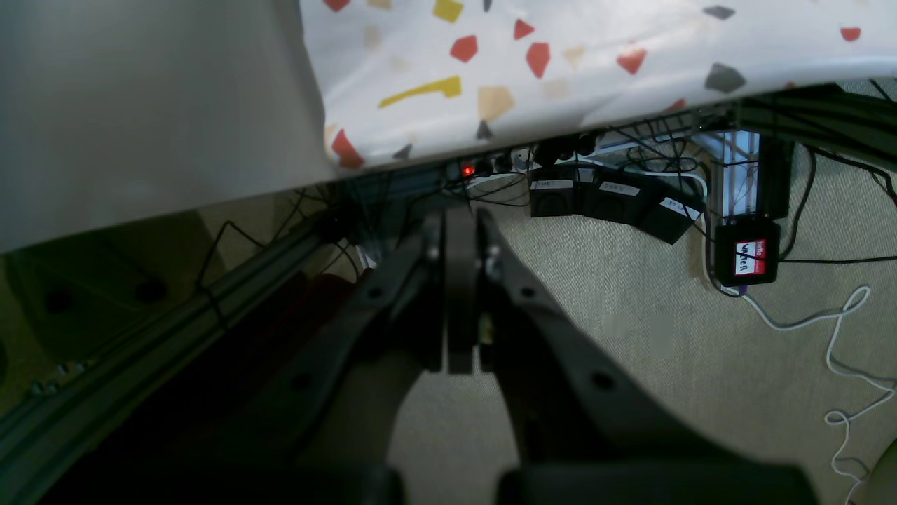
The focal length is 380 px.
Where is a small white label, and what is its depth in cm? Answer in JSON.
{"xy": [608, 186], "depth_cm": 80.1}
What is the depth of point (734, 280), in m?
0.794
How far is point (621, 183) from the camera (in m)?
0.794
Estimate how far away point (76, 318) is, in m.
1.062
